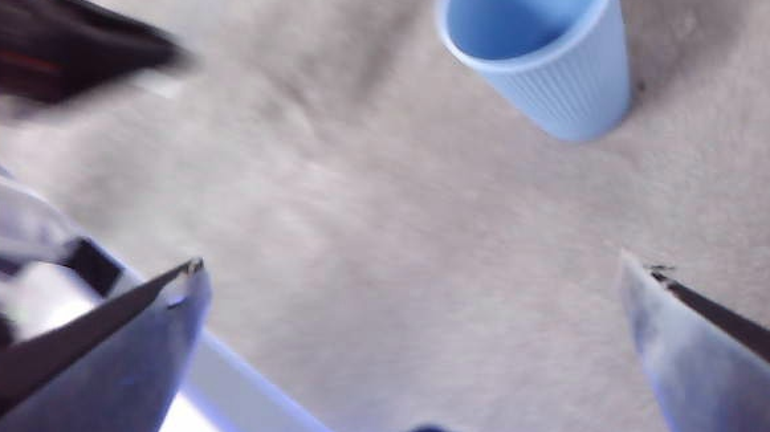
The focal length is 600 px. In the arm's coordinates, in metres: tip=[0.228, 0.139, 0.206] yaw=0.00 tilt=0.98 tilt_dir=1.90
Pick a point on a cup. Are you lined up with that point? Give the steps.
Cup: at (542, 23)
Where the gripper would land if it went straight down: (594, 402)
Gap right in the picture ≈ 0.009 m (measured parallel to the ground, though from here the point appears left of the landing spot)
Gap up in the picture ≈ 0.195 m
Picture right, in the arm's axes = (cos(yaw), sin(yaw)) = (cos(0.00), sin(0.00)) = (1.000, 0.000)
Picture up, in the arm's axes = (-sin(yaw), cos(yaw)) = (0.000, 1.000)
Move = gap right * picture right + gap up * picture up = 0.009 * (1.000, 0.000) + 0.195 * (0.000, 1.000) = (0.009, 0.195) m
Target = tip + move = (0.228, 0.139) + (0.009, 0.195) = (0.237, 0.334) m
Length of the move = sqrt(0.009^2 + 0.195^2) = 0.195 m
Lined up (within 0.02 m)? 0.195 >= 0.02, so no
